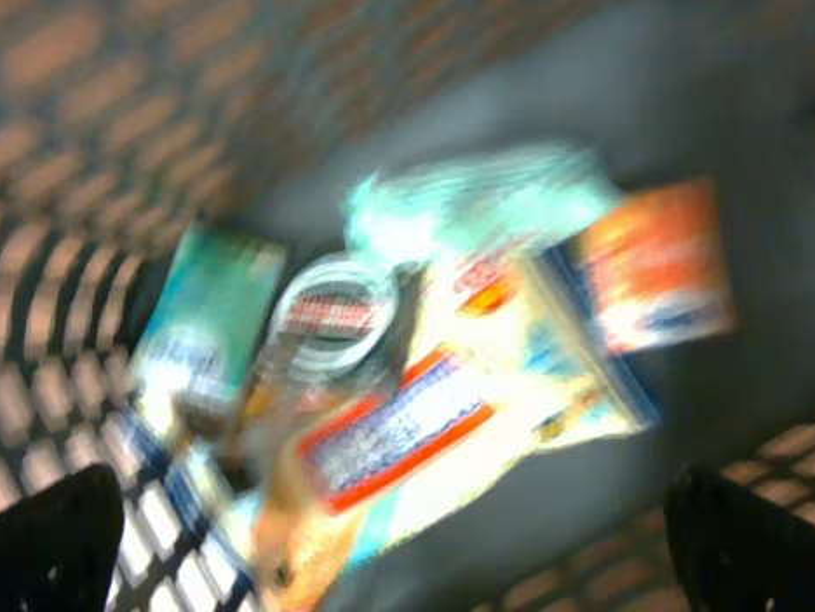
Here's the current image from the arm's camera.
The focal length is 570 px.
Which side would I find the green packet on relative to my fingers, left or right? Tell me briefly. Left, no doubt.
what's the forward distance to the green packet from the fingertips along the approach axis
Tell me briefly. 15.5 centimeters ahead.
